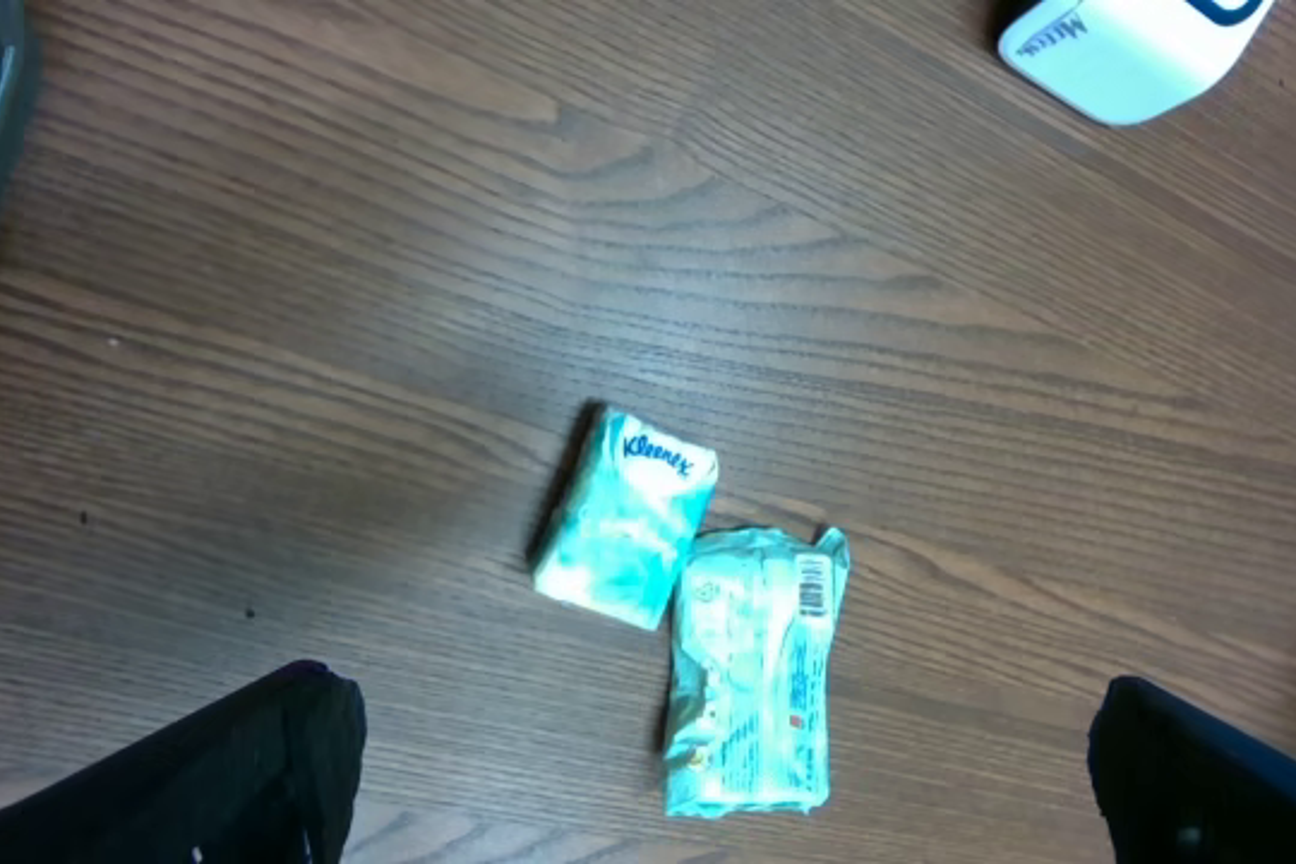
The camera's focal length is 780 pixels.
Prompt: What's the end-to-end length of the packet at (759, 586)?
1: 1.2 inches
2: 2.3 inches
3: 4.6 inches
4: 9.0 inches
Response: 3: 4.6 inches

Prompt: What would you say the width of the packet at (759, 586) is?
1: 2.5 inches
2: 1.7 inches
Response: 1: 2.5 inches

